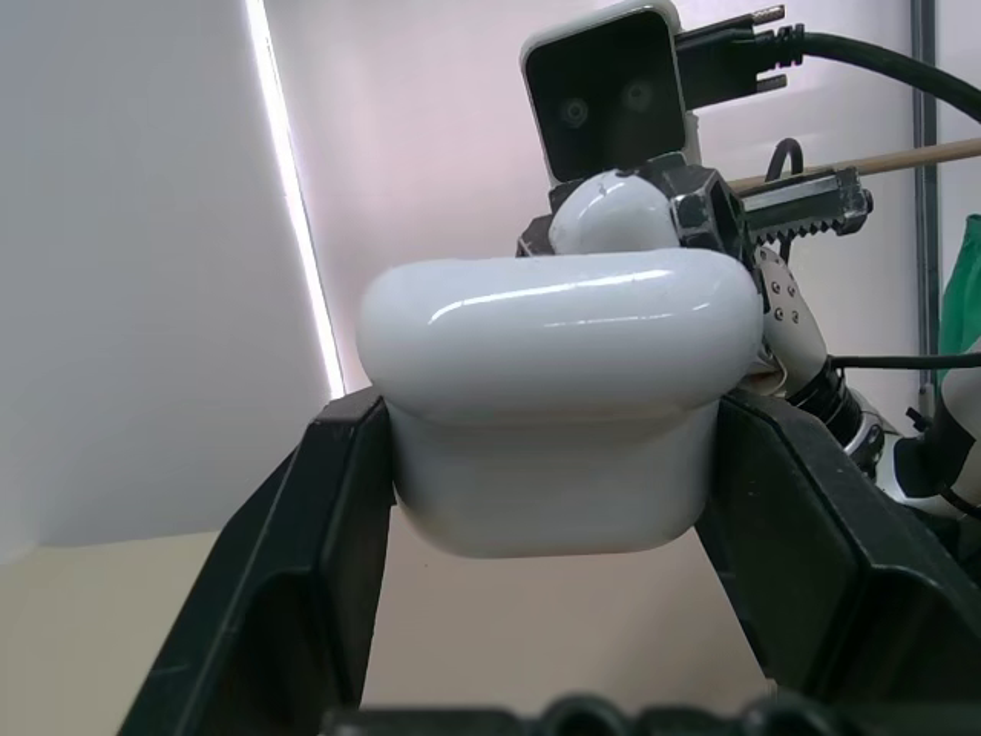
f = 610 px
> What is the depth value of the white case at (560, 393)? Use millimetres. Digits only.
76
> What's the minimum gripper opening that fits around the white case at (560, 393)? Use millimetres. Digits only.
45
